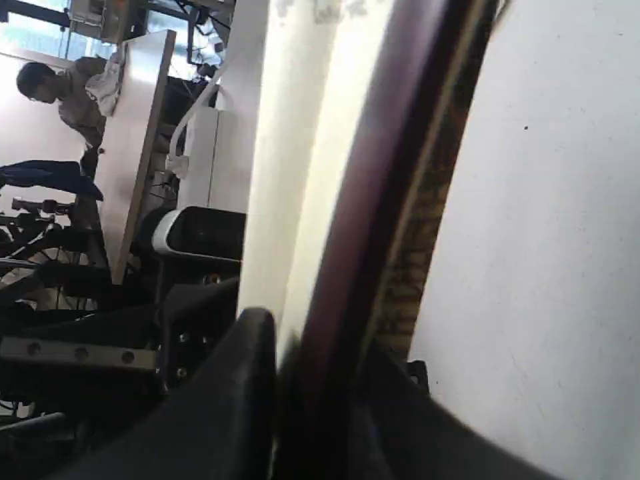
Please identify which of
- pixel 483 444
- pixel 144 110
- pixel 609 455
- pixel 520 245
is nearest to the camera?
pixel 483 444

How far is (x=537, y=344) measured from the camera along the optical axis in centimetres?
27.8

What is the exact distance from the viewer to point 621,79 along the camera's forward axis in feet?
0.83

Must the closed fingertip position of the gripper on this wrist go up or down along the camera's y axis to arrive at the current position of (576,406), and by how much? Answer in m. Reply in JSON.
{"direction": "down", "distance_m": 0.045}

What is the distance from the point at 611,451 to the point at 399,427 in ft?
0.66

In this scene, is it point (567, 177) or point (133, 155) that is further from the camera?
point (133, 155)

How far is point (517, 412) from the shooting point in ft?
0.93

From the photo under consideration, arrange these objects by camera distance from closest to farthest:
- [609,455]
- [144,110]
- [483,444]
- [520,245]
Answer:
[483,444], [609,455], [520,245], [144,110]

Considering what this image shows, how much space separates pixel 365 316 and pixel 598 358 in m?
0.20

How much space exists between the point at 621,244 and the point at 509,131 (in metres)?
0.09

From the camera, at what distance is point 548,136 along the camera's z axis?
287 mm

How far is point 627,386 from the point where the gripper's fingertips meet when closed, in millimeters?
168

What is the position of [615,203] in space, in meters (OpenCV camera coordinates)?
(0.118, -0.015, 0.249)

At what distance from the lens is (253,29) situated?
79.1 centimetres

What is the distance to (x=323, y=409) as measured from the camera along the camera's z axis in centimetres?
8.5

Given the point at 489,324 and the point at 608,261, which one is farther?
the point at 489,324

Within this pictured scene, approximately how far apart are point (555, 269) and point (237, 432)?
230mm

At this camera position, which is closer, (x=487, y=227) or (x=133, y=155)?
(x=487, y=227)

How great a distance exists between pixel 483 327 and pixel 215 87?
2.331ft

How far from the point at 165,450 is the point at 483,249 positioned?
271mm

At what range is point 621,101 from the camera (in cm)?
25.2

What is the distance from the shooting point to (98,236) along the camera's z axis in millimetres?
2516

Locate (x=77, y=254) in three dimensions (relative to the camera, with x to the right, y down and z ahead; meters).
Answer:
(-1.065, 0.062, 2.647)

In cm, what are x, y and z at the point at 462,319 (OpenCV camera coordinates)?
(7.5, 4.2, 32.6)

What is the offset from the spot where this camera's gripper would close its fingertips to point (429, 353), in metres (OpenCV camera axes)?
(0.065, 0.041, 0.227)

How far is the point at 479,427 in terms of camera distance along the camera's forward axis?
0.31 m

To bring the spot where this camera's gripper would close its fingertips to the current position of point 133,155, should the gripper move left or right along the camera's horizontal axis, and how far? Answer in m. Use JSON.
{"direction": "left", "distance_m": 0.591}
